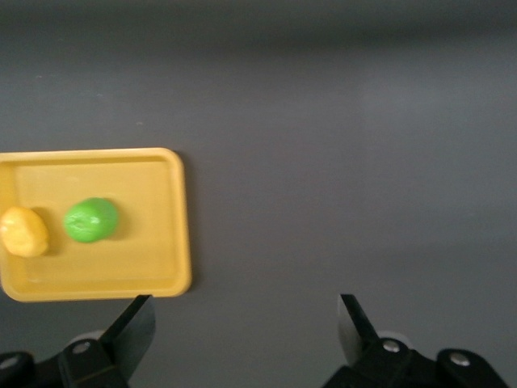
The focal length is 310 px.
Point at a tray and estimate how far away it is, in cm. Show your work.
Position in the image: (144, 259)
Edges: (91, 151), (96, 298)
Size in the image = √((96 - 91)² + (298 - 151)²) = 147 px
Physical size ≈ 26.9 cm
Distance from the camera = focal length · physical size / size in the image = 310 · 26.9 / 147 = 56.7 cm
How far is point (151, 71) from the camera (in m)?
0.534
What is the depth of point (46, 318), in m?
0.594
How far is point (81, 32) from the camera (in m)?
0.524
